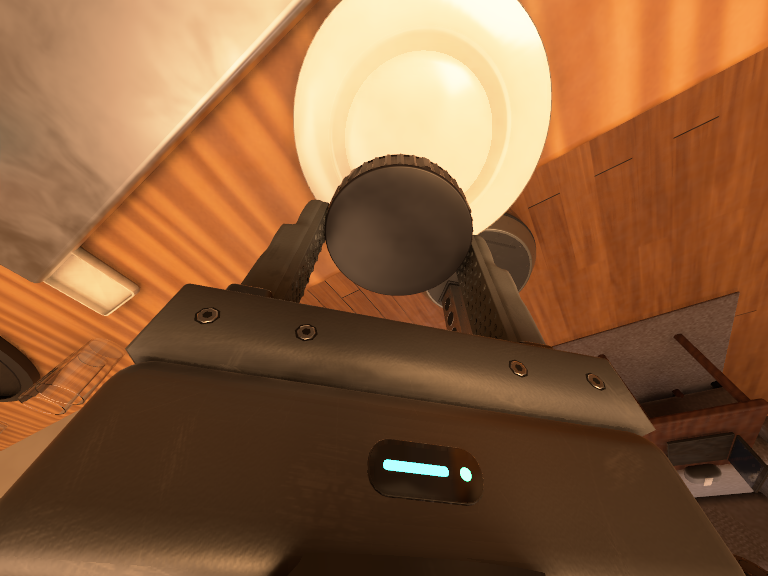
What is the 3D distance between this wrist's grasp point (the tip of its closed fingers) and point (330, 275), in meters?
0.289

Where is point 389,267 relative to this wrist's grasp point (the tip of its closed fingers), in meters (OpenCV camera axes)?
(-0.003, 0.019, -0.005)

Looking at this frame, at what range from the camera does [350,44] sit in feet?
0.786

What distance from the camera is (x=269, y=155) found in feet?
1.033

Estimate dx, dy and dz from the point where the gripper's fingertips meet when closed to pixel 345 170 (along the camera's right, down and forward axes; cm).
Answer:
(-5.1, -10.5, 16.4)

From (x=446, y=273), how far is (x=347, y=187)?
0.067 m

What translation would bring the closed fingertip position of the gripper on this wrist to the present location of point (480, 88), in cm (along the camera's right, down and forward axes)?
(8.7, -16.3, 11.5)

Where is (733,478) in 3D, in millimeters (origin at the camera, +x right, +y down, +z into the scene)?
(2517, 1372, 1972)

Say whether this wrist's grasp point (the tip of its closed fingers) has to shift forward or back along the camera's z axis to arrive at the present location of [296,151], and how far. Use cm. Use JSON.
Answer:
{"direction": "forward", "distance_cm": 14.4}

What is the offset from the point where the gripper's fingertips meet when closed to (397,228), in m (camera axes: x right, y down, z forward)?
(0.000, 0.001, -0.020)

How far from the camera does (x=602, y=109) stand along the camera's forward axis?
275mm

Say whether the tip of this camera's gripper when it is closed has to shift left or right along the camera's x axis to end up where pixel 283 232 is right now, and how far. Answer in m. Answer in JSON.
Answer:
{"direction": "left", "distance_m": 0.046}

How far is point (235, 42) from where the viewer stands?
234 millimetres

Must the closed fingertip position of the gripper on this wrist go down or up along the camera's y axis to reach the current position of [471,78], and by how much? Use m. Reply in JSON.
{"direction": "up", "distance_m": 0.169}

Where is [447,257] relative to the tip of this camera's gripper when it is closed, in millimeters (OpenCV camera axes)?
(26, 14, -11)

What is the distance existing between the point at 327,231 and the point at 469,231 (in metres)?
0.068

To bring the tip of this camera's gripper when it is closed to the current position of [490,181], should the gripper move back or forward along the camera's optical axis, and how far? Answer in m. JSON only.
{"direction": "forward", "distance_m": 0.161}

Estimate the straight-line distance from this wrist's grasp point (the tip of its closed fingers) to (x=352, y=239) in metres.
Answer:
0.027

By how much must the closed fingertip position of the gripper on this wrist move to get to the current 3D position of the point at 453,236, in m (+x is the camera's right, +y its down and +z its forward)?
(0.027, 0.005, -0.018)

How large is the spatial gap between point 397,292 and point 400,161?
0.228 feet
